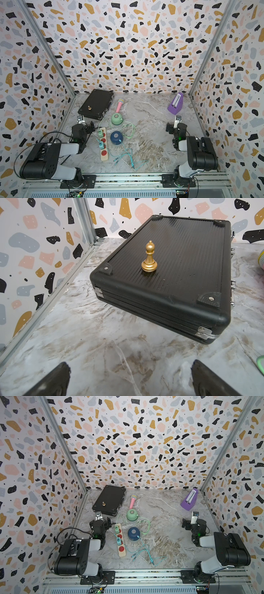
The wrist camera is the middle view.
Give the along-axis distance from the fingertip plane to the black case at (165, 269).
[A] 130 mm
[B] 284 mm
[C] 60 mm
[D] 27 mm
[A] 130 mm
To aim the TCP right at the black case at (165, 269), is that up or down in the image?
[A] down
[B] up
[B] up
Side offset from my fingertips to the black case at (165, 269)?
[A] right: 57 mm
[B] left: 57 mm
[A] right: 57 mm
